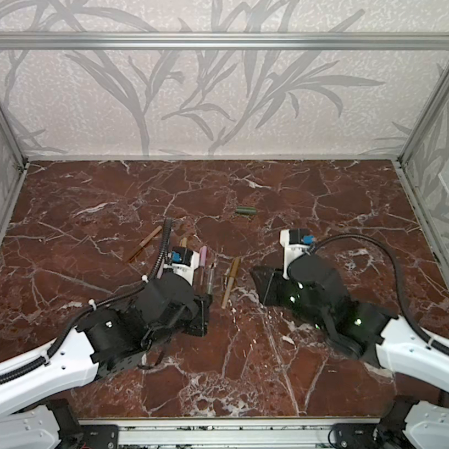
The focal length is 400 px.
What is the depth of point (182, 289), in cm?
59.2
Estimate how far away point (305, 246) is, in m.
0.722
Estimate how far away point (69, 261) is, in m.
1.014
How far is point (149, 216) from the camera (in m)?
1.104
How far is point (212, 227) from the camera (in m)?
1.081
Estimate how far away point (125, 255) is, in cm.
102.5
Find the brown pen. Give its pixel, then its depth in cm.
(156, 231), 107.1 cm
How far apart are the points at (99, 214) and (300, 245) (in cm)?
60.1
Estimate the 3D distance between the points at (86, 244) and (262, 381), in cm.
53.7
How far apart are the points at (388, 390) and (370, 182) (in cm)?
57.8
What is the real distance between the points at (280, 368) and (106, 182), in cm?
68.5
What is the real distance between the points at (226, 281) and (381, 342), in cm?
46.1
